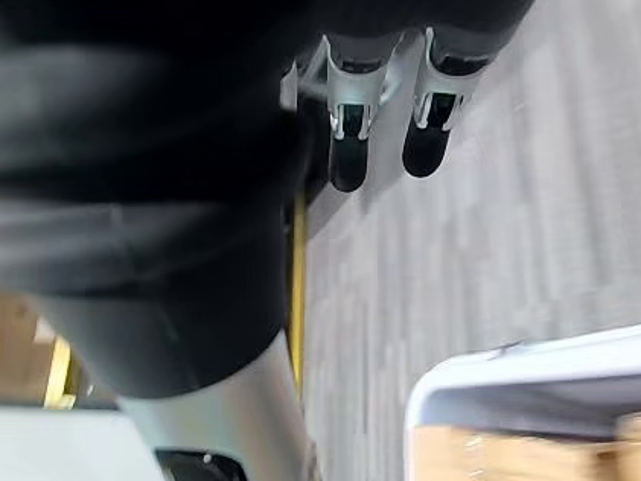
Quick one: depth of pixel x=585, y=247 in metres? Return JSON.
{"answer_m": 0.783}

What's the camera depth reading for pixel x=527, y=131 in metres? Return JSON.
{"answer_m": 0.949}

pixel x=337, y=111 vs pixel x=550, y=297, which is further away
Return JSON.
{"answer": "pixel x=550, y=297"}

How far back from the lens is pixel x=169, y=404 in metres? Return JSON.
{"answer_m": 0.068}

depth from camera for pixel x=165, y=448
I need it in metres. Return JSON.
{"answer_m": 0.072}

